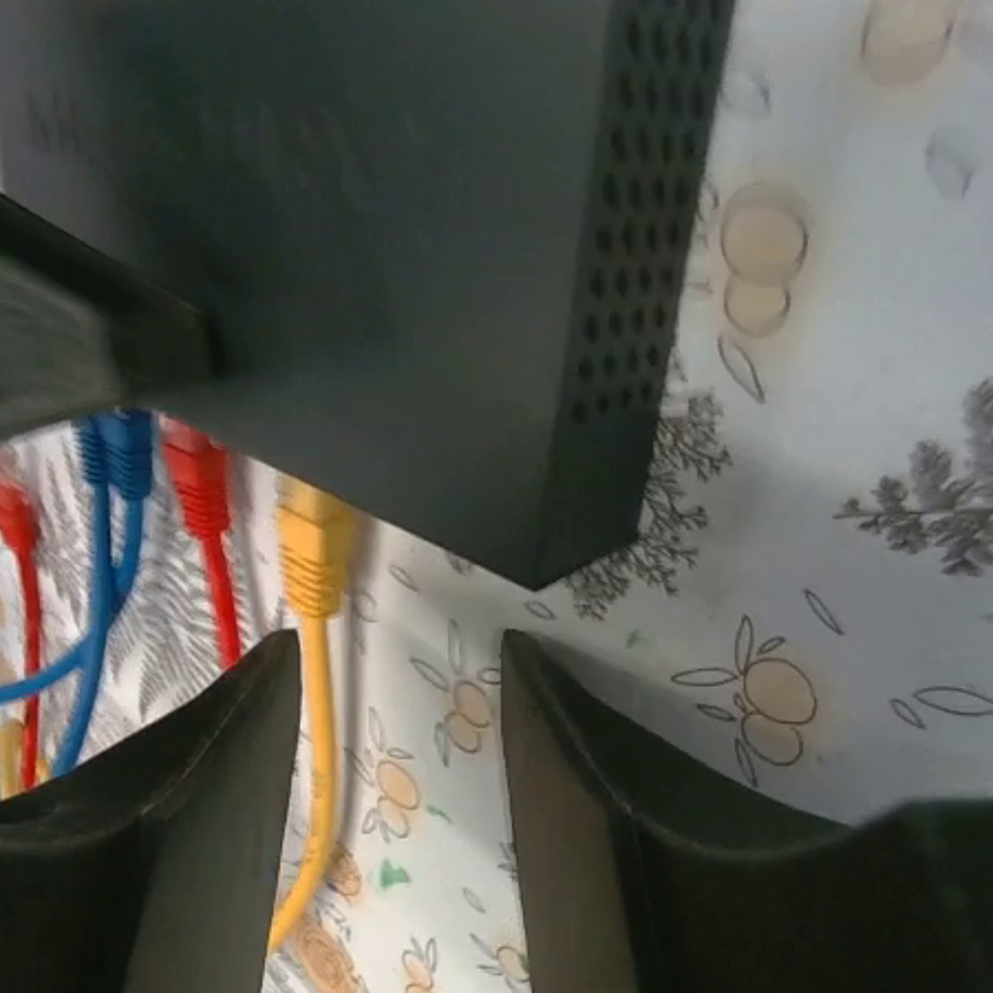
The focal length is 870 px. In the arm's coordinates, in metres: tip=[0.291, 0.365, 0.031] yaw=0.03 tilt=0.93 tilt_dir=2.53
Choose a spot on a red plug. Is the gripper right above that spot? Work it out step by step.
Red plug: pixel (193, 457)
Where the gripper would land: (466, 620)
Offset right in the image ≈ -0.064 m
Offset up in the image ≈ 0.021 m
Image right, in the arm's axes = (cos(yaw), sin(yaw)) = (cos(0.03), sin(0.03)) = (1.000, 0.030)
Image up, in the arm's axes = (-sin(yaw), cos(yaw)) = (-0.030, 1.000)
Move = offset right × image right + offset up × image up = -0.064 × (1.000, 0.030) + 0.021 × (-0.030, 1.000) = (-0.065, 0.019) m
Goal = tip + move = (0.291, 0.365) + (-0.065, 0.019) = (0.226, 0.384) m
Distance to move = √((-0.065)² + 0.019²) = 0.068 m
Lined up (within 0.02 m)? 0.068 ≥ 0.02, so no
